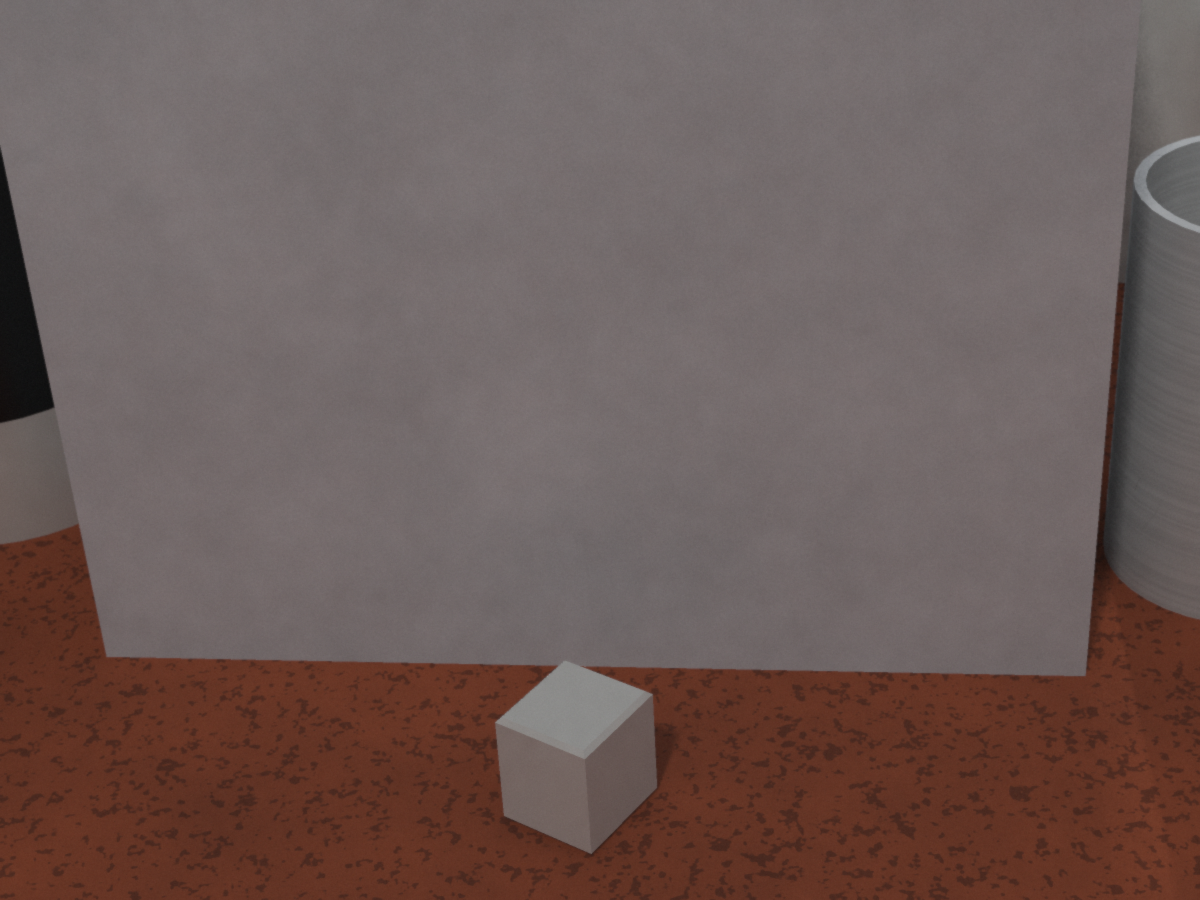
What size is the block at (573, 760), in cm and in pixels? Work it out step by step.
Actual span ~ 4.0 cm
Opposite edges: (542, 832), (609, 678)
Span in pixels = sqrt((609 - 542)**2 + (832 - 678)**2) = 168 px
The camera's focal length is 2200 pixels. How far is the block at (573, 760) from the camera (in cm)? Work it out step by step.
Depth = focal length * actual span / span in pixels = 2200 * 4.0 / 168 = 52.4 cm
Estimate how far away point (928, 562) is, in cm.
55.3
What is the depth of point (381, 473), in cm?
55.5
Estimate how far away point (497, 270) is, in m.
0.522
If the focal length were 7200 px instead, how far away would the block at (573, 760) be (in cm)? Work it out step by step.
Depth = focal length * actual span / span in pixels = 7200 * 4.0 / 168 = 171.4 cm
